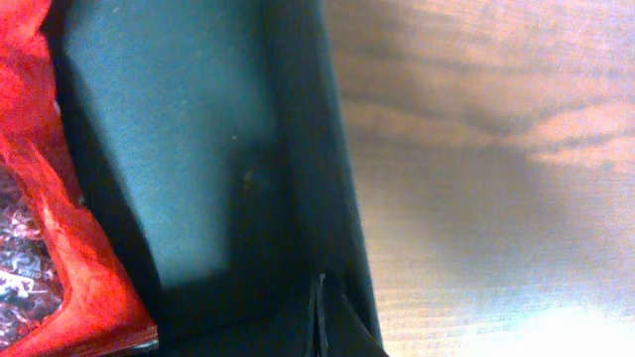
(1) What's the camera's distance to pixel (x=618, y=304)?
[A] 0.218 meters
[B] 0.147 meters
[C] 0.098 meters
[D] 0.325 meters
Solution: A
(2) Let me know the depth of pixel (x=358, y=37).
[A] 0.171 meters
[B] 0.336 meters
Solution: A
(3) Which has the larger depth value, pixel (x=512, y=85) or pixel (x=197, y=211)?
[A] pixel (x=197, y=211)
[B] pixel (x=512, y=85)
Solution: B
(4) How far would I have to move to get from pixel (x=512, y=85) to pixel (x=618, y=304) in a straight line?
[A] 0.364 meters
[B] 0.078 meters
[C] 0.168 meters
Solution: C
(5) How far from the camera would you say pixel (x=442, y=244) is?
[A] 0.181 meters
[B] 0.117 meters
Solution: A
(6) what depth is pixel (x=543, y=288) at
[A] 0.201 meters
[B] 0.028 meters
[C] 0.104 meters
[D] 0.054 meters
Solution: A
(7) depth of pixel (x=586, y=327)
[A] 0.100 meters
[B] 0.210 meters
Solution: B
